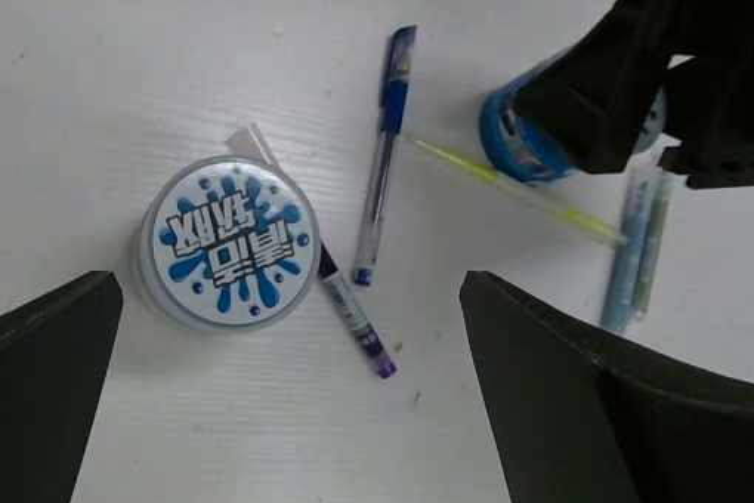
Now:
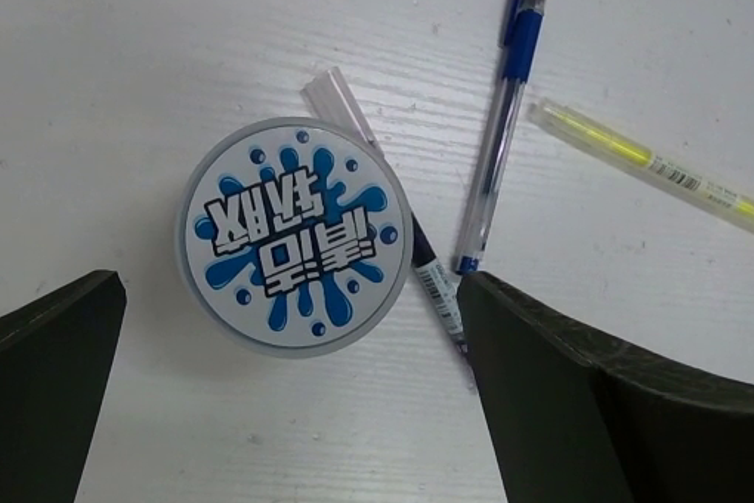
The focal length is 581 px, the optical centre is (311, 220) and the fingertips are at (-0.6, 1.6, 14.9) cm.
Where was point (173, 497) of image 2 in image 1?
[128, 483]
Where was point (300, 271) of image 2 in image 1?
[239, 267]
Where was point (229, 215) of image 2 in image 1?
[185, 227]
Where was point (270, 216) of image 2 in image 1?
[216, 227]
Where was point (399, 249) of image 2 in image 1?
[311, 249]
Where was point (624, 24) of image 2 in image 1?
[469, 88]
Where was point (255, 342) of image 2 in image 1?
[207, 322]
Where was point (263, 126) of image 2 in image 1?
[206, 162]
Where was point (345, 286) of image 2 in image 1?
[272, 278]
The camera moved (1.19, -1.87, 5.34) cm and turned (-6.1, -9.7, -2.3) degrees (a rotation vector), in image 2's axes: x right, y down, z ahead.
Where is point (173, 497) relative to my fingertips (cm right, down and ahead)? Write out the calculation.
Same point in image 1: (128, 483)
Lens distortion: small
With the camera's turn undone = (128, 483) rotated by (6.1, 9.7, 2.3) degrees = (228, 398)
Parallax in y = 398 - 497 = -99 px
Pixels from centre = 398 - 220 = 178 px
Depth = (focal length * move down - pixels from centre * move ahead) / parallax = (581 * (-1.87) - 178 * 5.34) / (-99) = (-1086.47 - 950.52) / (-99) = -2036.99 / (-99) = 20.6 cm
Right of the camera = (x - centre x) * depth / focal length = (173 - 311) * 20.6 / 581 = -4.9 cm
Down from the camera = (y - centre y) * depth / focal length = (497 - 220) * 20.6 / 581 = 9.8 cm
Offset = (right, down, depth) - fingertips = (-4.9, 9.8, 20.6) - (-0.6, 1.6, 14.9) = (-4.3, 8.2, 5.7) cm
Would the fingertips close on that exact spot? no
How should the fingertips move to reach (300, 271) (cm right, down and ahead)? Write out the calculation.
Same point in image 1: (239, 267)
Lens distortion: small
With the camera's turn undone = (239, 267) rotated by (6.1, 9.7, 2.3) degrees = (337, 204)
Parallax in y = 204 - 271 = -67 px
Pixels from centre = 204 - 220 = -16 px
Depth = (focal length * move down - pixels from centre * move ahead) / parallax = (581 * (-1.87) - (-16) * 5.34) / (-67) = (-1086.47 - (-85.44)) / (-67) = -1001.03 / (-67) = 14.9 cm
Right of the camera = (x - centre x) * depth / focal length = (300 - 311) * 14.9 / 581 = -0.3 cm
Down from the camera = (y - centre y) * depth / focal length = (271 - 220) * 14.9 / 581 = 1.3 cm
Offset = (right, down, depth) - fingertips = (-0.3, 1.3, 14.9) - (-0.6, 1.6, 14.9) = (0.3, -0.3, 0.0) cm
Would the fingertips close on that exact spot? yes
